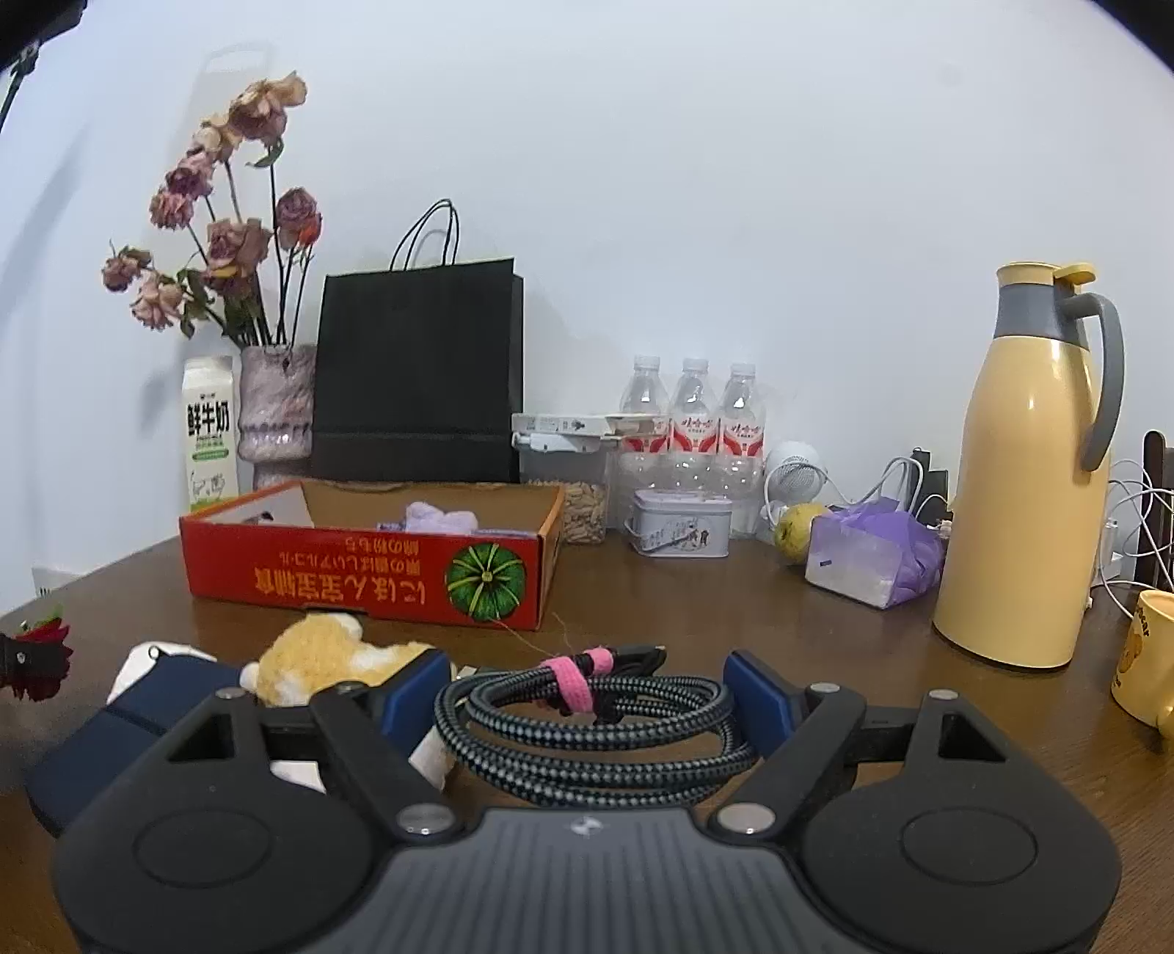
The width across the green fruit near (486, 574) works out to 57 mm.
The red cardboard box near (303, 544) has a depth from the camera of 374 mm.
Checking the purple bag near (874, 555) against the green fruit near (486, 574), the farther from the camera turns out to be the purple bag.
